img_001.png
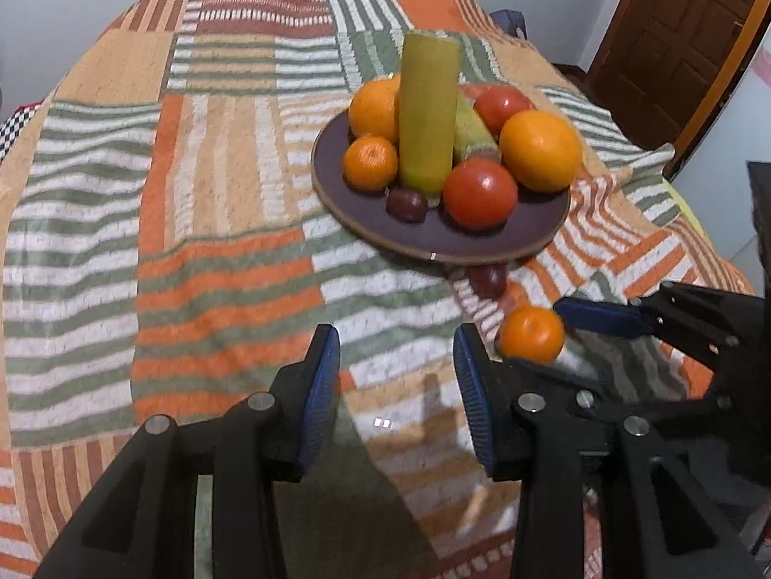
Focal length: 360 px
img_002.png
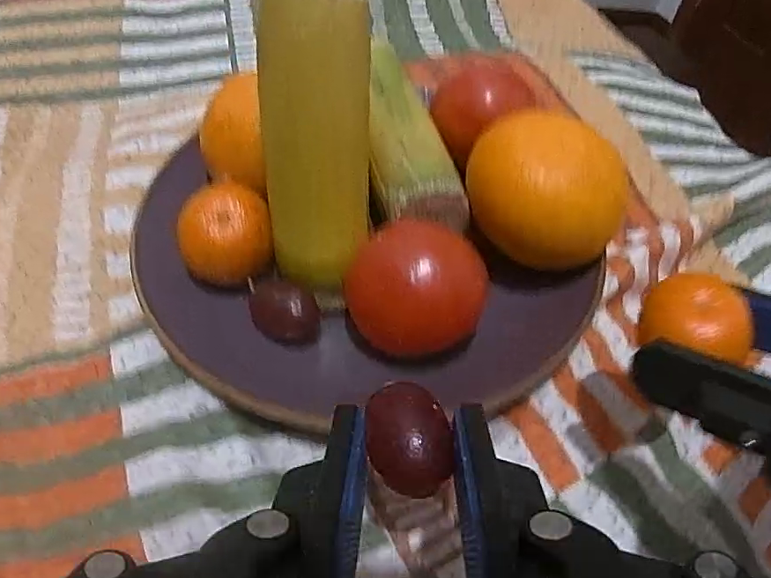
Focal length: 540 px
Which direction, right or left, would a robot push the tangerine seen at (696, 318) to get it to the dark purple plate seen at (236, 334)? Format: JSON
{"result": "left"}
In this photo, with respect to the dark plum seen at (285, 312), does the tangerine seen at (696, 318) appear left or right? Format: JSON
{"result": "right"}
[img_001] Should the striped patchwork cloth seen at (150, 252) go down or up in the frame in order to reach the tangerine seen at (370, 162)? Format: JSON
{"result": "up"}
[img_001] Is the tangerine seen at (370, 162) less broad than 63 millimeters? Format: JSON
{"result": true}
